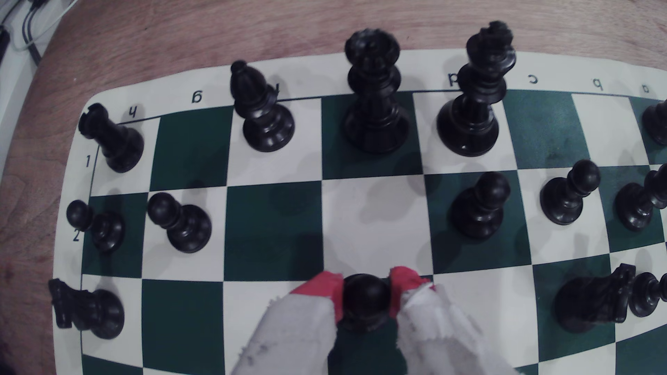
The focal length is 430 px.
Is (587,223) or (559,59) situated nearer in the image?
(587,223)

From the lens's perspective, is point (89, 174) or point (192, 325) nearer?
point (192, 325)

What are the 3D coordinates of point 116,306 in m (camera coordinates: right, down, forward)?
(-0.092, 0.044, 0.140)

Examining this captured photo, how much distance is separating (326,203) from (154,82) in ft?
0.353

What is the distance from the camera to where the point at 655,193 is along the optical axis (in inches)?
4.65

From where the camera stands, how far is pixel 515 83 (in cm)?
16.5

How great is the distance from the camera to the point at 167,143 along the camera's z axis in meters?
0.168

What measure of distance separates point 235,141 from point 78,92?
0.117 meters

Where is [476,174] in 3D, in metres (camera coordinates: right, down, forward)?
(0.046, -0.008, 0.153)

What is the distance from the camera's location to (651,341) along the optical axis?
121 millimetres

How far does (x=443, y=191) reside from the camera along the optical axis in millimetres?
151

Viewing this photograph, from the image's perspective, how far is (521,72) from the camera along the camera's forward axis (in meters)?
0.167

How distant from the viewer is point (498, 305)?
13.5 centimetres

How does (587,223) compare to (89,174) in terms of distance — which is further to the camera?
(89,174)

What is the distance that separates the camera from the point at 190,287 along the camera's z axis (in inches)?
5.74

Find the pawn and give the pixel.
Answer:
[365, 301]

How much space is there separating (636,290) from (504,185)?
7.7 cm

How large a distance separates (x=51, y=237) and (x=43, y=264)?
1.5 centimetres
